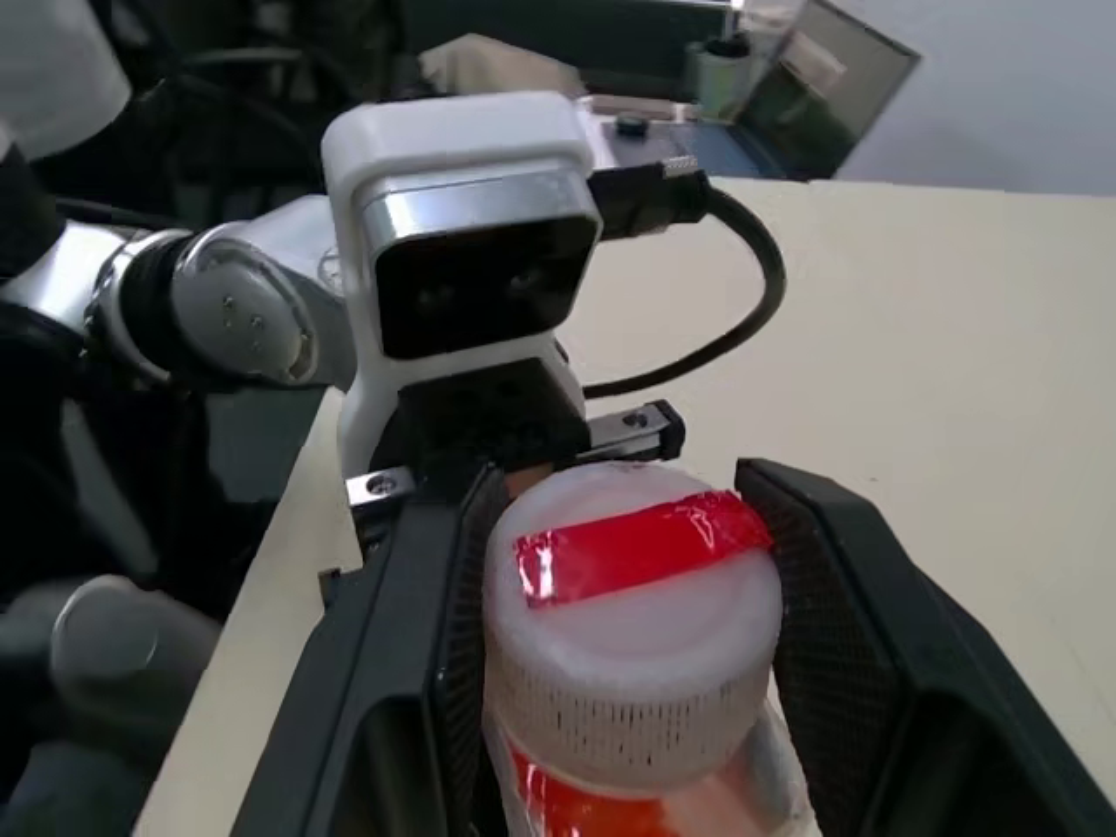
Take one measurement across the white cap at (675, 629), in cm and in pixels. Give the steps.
Actual size ≈ 3.3 cm
Edges: (487, 629), (778, 629)
Size in pixels = 778 - 487 = 291 px
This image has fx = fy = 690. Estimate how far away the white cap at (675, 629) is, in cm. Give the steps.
Depth = focal length × actual size / size in pixels = 690 × 3.3 / 291 = 7.8 cm
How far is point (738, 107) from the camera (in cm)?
110.7
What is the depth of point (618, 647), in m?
0.075
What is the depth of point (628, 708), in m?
0.073
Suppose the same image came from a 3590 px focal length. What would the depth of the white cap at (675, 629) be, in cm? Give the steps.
Depth = focal length × actual size / size in pixels = 3590 × 3.3 / 291 = 40.7 cm
